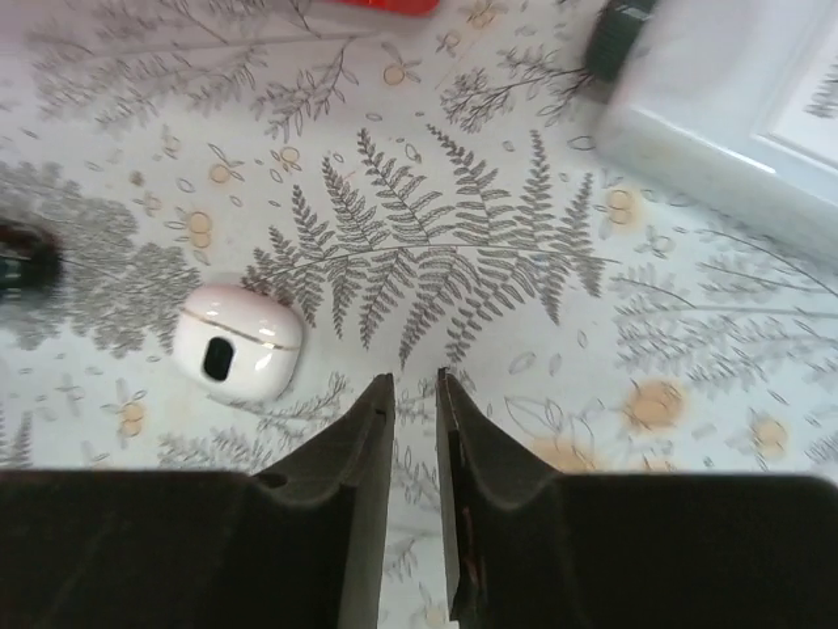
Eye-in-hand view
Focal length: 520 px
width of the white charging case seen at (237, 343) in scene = 2 inches.
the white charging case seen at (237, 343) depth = 8 inches.
